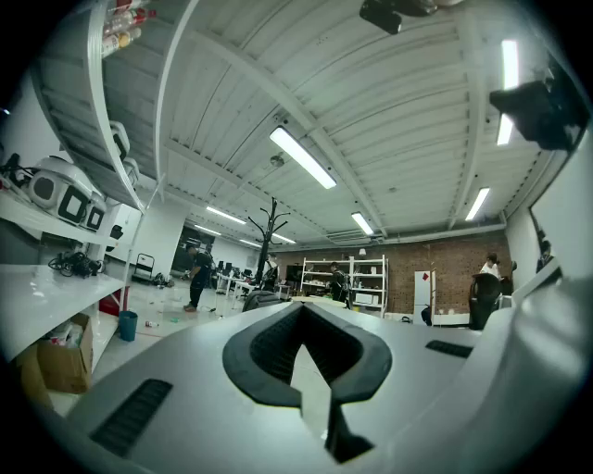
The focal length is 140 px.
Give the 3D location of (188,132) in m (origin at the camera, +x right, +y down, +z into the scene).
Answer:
(-1.753, -1.634, 1.560)

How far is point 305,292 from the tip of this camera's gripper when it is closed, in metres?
5.264

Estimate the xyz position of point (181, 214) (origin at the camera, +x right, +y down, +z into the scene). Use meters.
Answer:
(-4.181, -0.763, 4.056)

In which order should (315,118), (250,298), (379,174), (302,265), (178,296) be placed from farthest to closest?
(302,265), (178,296), (379,174), (315,118), (250,298)

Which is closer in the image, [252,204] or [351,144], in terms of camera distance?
[351,144]

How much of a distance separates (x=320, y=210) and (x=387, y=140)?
7.376 ft

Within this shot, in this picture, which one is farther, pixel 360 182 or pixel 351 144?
pixel 360 182

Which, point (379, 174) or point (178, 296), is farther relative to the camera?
point (178, 296)

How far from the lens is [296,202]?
129.67 inches

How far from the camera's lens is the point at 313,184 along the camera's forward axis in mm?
2585

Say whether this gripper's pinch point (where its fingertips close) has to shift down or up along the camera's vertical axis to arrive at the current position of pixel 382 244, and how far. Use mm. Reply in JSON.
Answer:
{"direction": "down", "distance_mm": 237}

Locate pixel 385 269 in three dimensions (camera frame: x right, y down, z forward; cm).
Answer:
(252.0, 99.7, 365.1)

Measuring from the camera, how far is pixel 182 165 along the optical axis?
228.1cm

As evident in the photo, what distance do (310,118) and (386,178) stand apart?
1.585 metres

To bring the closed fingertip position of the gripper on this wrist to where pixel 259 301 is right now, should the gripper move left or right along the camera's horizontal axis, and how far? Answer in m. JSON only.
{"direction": "left", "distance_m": 0.264}

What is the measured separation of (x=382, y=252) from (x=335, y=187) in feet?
9.205

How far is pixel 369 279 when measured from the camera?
392.4 cm

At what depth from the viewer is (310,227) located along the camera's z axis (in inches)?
163.83

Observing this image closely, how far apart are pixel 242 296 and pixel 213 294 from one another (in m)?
1.065

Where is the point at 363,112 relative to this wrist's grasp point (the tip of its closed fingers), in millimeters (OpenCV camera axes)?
(703, -1426, 1059)

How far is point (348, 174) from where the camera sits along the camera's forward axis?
75.09 inches

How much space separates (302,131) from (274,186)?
1403 mm

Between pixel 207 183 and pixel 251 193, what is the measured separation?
1.285m

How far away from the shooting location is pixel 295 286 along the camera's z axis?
210.76 inches

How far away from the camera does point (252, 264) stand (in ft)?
18.185

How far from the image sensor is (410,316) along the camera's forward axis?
9.498ft

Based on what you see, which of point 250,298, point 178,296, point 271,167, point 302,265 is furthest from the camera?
point 302,265
